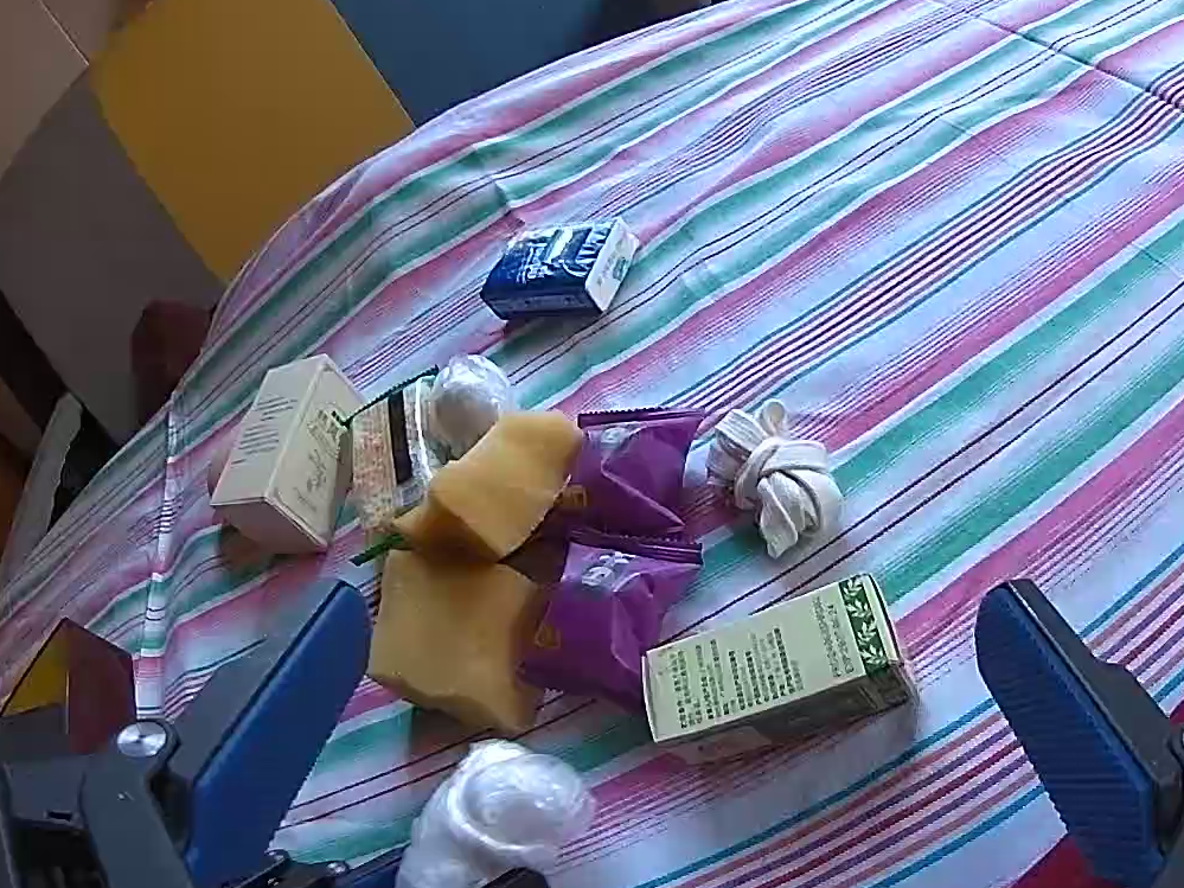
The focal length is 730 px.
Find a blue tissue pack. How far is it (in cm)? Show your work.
Location: (561, 269)
Edges: (487, 281), (631, 262)
Span in pixels = sqrt((631 - 487)^2 + (281 - 262)^2) = 145 px
Physical span ≈ 8.0 cm
Depth = focal length * physical span / span in pixels = 730 * 8.0 / 145 = 40.3 cm
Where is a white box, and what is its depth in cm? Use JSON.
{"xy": [277, 493], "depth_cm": 31.8}
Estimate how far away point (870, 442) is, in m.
0.26
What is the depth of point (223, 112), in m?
0.83
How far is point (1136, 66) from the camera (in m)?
0.32
